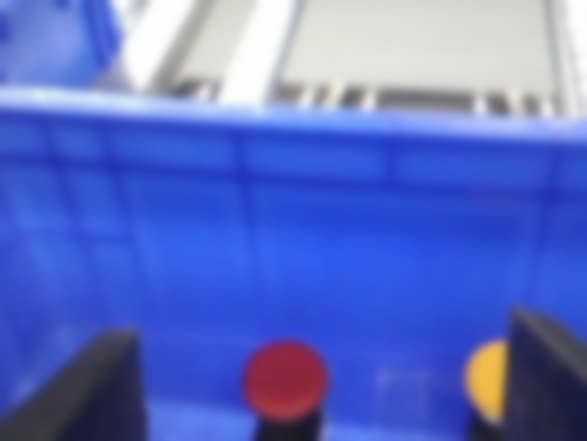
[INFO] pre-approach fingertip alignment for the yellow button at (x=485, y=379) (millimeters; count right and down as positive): [+71, +129]
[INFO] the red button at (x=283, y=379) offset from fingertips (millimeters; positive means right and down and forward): [-15, +135, +185]
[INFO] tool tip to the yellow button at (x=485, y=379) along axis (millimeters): 177
